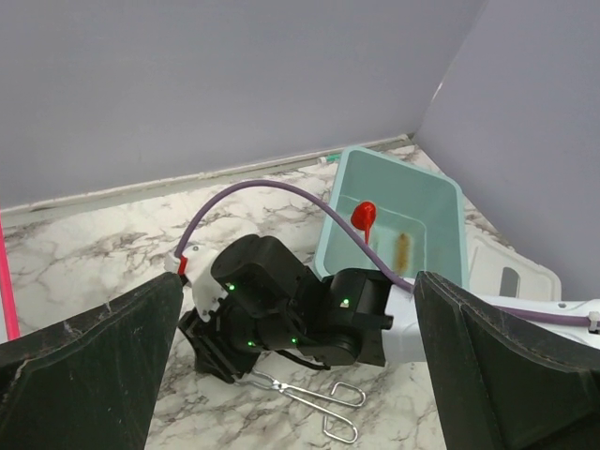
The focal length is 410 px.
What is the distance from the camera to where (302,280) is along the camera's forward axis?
380mm

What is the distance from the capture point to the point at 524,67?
2.487 feet

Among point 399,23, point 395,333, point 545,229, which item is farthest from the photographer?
point 545,229

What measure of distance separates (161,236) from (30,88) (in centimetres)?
26.1

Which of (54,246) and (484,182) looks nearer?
(54,246)

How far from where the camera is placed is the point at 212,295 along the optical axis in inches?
17.49

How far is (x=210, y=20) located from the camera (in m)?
0.558

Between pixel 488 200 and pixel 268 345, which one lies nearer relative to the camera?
pixel 268 345

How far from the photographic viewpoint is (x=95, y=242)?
0.626 m

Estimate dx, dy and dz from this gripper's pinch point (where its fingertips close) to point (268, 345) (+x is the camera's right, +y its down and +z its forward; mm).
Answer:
(-32, 102, 264)

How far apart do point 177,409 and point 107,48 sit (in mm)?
460

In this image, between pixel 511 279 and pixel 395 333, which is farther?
pixel 511 279

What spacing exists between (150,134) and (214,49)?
0.557 feet

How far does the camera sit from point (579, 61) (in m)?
0.675

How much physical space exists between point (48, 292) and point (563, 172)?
34.78 inches

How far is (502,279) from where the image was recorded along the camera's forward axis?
2.432ft

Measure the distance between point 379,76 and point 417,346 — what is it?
624 mm

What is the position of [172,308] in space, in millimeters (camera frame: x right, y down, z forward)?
(-43, 29, 140)

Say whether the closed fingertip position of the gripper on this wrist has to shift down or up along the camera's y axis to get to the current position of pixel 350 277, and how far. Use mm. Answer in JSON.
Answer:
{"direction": "down", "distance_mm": 28}

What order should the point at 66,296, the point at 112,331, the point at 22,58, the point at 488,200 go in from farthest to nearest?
the point at 488,200 → the point at 66,296 → the point at 22,58 → the point at 112,331

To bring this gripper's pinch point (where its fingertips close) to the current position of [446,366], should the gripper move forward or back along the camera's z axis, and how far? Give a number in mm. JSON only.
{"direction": "back", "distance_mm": 37}

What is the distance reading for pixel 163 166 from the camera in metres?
0.719

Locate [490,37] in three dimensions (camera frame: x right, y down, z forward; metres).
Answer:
(0.386, -0.380, 0.799)

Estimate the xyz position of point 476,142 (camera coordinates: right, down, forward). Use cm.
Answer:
(39.7, -18.6, 89.2)

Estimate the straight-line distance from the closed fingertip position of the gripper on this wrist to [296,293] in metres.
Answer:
0.226

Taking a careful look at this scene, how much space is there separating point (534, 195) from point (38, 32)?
2.822ft

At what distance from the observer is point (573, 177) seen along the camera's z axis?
2.398 feet
